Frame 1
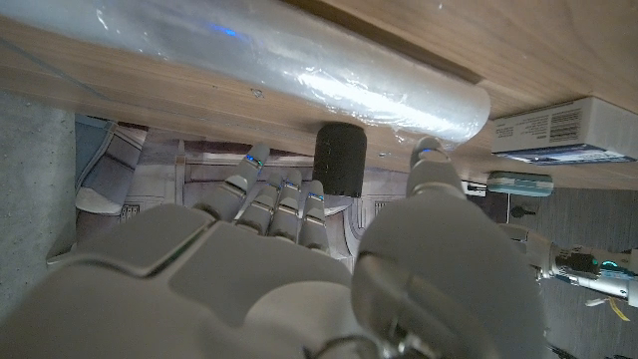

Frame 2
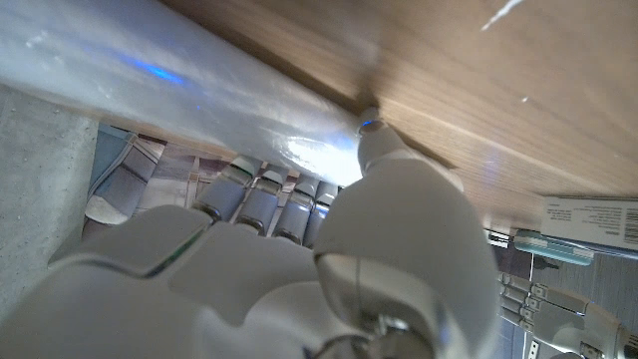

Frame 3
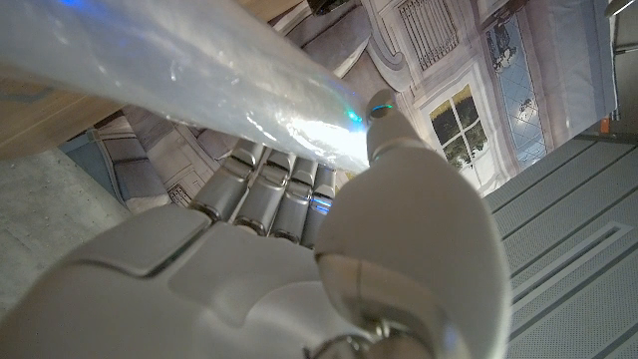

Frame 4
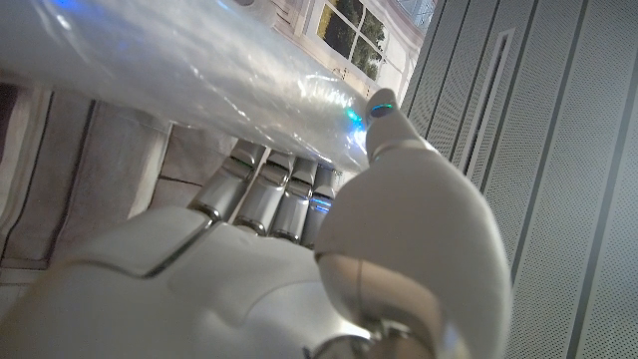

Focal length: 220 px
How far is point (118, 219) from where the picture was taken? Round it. 17 inches
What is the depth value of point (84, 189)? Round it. 16 inches
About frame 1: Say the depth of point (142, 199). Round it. 25 inches
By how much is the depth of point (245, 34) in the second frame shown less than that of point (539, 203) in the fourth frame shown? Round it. 35 inches
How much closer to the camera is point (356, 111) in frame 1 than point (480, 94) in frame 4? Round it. 46 inches
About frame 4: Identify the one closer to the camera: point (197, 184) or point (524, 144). Point (197, 184)
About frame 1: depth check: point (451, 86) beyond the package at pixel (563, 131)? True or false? False
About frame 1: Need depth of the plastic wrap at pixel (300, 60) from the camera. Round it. 5 inches
